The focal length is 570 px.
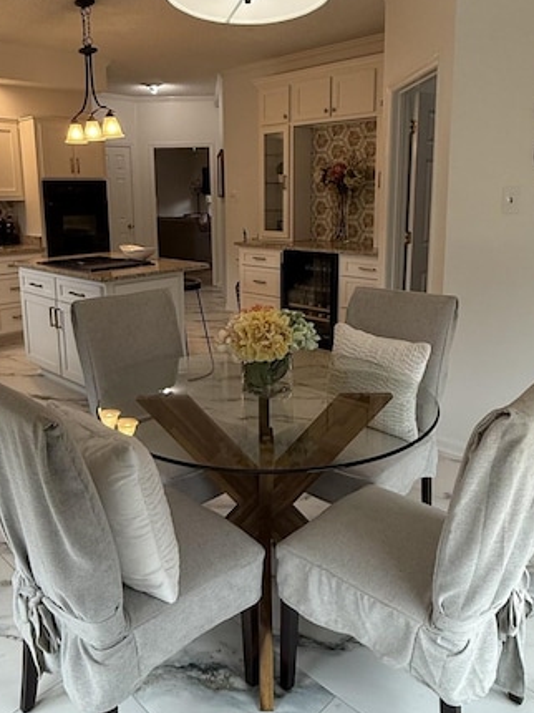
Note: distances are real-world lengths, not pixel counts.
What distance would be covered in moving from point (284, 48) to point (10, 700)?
526 cm

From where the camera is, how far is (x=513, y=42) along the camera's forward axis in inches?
97.3

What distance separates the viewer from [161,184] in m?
8.43

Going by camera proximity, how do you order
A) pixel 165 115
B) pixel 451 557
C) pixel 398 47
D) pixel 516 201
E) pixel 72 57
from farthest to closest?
pixel 165 115 > pixel 72 57 > pixel 398 47 > pixel 516 201 > pixel 451 557

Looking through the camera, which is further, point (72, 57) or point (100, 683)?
point (72, 57)

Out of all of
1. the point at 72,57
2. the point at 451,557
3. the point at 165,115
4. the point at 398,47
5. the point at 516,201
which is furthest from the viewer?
the point at 165,115

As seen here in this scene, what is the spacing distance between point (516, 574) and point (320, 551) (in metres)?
0.45

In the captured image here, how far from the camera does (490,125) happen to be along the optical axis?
103 inches

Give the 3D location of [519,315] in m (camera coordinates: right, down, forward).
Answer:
(1.18, -0.21, 2.75)

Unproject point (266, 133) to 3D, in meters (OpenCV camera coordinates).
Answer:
(-0.02, -2.26, 5.52)

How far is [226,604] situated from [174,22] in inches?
164

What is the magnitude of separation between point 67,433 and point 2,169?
16.2 ft

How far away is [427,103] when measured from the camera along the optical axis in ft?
13.1

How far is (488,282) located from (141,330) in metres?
1.67

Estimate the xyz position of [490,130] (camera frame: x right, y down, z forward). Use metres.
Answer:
(1.04, -1.08, 2.63)

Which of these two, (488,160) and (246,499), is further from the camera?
(488,160)

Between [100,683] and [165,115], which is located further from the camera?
[165,115]

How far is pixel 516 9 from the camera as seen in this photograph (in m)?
2.43

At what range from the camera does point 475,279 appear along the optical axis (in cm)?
285

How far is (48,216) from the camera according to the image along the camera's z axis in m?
5.35

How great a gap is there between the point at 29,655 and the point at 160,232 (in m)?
7.75

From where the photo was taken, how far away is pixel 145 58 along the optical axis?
5345 mm

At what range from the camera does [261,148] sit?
567 cm
